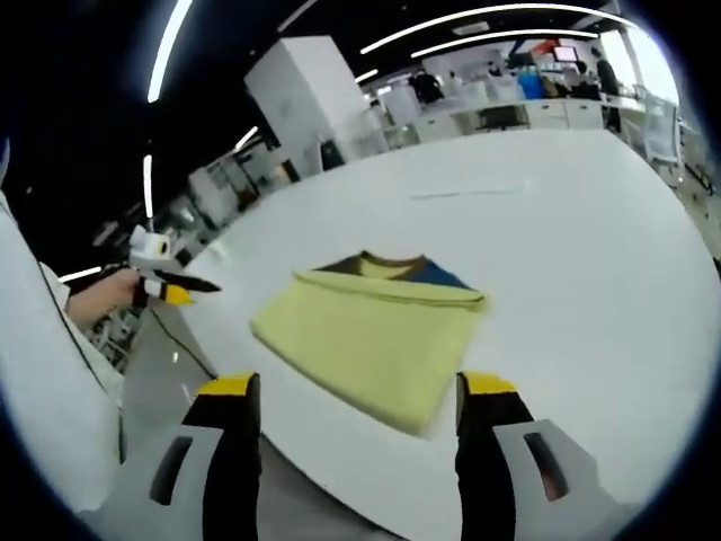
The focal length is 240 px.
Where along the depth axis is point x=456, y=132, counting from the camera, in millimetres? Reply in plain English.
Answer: Point x=456, y=132 has a depth from the camera of 1950 millimetres.
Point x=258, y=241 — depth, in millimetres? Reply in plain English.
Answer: Point x=258, y=241 lies at roughly 895 millimetres from the camera.
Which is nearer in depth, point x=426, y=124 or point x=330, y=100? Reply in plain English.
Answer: Looking at point x=426, y=124 and point x=330, y=100, what sits nearer the lens is point x=426, y=124.
